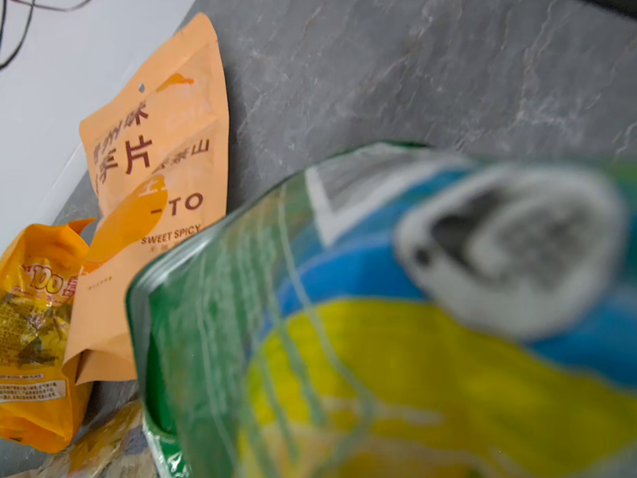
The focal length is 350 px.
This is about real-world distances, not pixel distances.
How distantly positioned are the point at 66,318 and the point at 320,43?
274 millimetres

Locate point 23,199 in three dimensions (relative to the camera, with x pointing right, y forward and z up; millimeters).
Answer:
(-377, 421, 46)

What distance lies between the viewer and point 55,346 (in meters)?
0.257

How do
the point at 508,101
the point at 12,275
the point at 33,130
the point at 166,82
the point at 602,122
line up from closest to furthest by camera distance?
the point at 602,122 → the point at 508,101 → the point at 12,275 → the point at 166,82 → the point at 33,130

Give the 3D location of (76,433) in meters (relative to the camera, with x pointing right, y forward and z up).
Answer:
(-0.178, 0.236, -0.134)

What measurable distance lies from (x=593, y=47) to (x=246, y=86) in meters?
0.211

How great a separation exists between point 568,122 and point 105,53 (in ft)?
1.413

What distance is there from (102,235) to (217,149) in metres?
0.097

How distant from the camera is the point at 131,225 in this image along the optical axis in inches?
8.69

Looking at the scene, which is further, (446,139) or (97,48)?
(97,48)

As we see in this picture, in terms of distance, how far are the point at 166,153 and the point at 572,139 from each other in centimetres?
25.6

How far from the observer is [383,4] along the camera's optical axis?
226 millimetres

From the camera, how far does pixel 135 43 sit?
0.388 metres

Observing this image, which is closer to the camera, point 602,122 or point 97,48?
point 602,122

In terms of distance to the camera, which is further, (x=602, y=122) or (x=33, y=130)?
(x=33, y=130)

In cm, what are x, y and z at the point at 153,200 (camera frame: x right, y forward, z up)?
(-11.2, 23.0, 2.4)

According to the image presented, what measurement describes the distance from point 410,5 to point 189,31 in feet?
0.627

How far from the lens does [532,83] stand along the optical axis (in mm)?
167

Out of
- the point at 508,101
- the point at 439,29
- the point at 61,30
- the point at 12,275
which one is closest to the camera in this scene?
the point at 508,101

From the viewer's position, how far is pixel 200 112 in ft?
0.891

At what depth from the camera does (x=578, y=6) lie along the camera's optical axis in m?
0.168

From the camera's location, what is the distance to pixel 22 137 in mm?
383

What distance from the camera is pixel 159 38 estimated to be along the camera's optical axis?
1.306 feet
